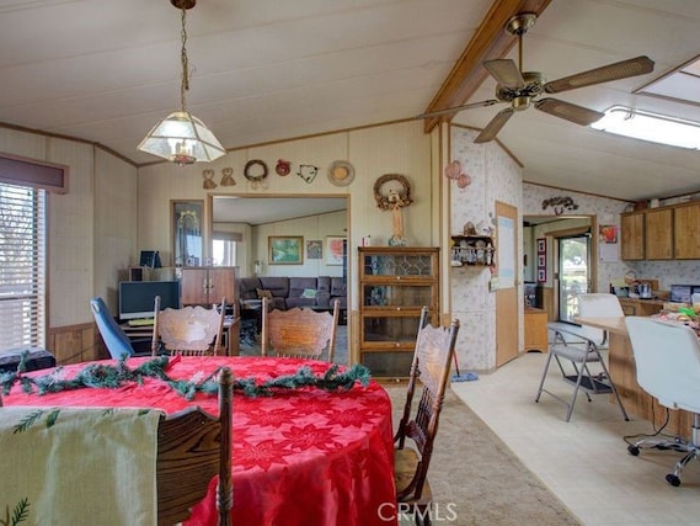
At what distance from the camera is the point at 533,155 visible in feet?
16.3

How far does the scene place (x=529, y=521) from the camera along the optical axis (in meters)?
1.97

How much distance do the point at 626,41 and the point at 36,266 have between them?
4.59m

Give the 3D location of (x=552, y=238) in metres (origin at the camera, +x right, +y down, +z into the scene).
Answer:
(4.28, -0.52, 8.47)

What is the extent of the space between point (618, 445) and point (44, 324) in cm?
445

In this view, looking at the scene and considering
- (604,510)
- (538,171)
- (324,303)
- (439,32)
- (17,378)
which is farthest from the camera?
(324,303)

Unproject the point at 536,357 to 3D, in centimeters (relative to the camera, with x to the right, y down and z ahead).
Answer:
(250, 127, 537)

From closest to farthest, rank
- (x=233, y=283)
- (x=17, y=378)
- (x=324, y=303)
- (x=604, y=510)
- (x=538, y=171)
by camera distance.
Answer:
(x=17, y=378), (x=604, y=510), (x=233, y=283), (x=538, y=171), (x=324, y=303)

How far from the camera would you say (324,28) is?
2.42m

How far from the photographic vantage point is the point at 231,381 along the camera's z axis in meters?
0.73

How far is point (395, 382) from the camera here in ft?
13.8

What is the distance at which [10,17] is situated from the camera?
6.11 ft

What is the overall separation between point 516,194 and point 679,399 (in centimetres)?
346

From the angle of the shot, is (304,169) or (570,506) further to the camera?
(304,169)

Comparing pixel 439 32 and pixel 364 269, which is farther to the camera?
pixel 364 269

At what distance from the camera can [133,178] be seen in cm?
429

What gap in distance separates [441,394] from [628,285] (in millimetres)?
6209

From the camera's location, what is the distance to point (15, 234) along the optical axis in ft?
9.91

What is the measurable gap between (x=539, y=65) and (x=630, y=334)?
2.08 m

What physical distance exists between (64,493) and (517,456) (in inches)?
106

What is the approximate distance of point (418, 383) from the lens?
4045mm

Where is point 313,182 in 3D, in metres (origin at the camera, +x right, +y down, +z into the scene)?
(-0.43, -0.91, 4.52)
